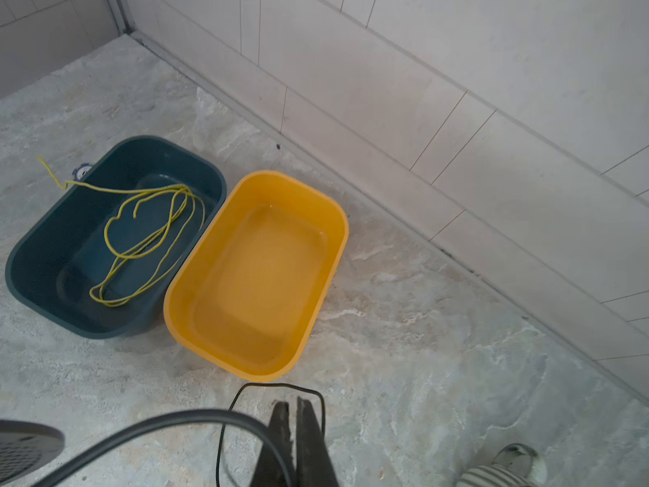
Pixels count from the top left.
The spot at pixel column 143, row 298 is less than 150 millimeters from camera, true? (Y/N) N
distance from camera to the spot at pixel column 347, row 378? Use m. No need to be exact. 0.36 meters
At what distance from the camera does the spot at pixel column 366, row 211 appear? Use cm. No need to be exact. 48 centimeters
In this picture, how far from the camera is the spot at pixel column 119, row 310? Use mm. 314 millimeters
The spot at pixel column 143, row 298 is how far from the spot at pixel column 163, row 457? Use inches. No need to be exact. 7 inches
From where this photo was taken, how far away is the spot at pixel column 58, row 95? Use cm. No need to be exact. 43 centimeters
